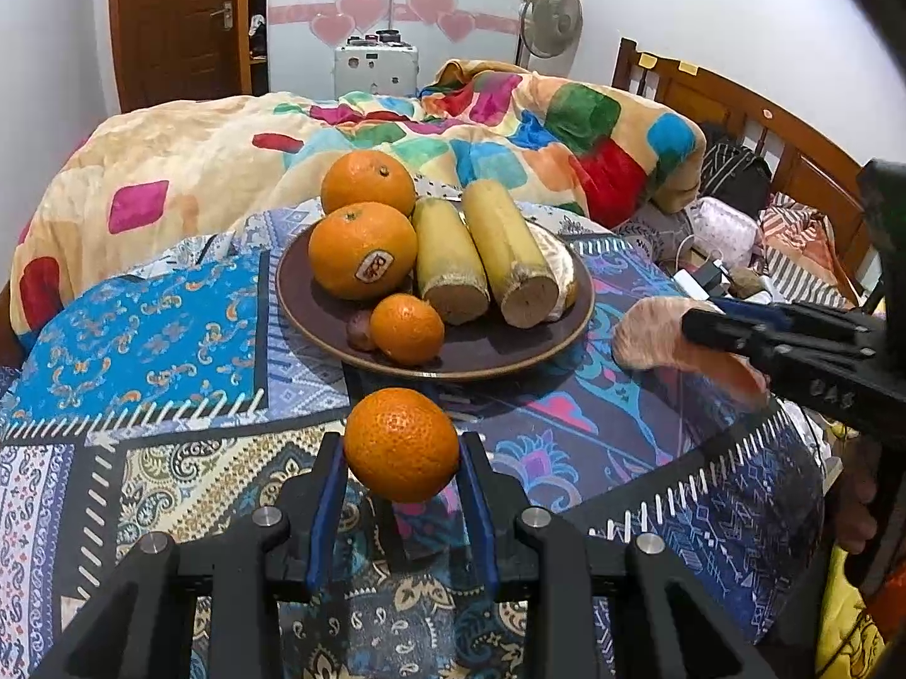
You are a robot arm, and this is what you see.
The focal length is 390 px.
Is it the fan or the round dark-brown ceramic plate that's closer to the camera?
The round dark-brown ceramic plate
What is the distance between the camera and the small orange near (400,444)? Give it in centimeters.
Approximately 10.4 cm
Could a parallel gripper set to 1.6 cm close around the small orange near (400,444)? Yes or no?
No
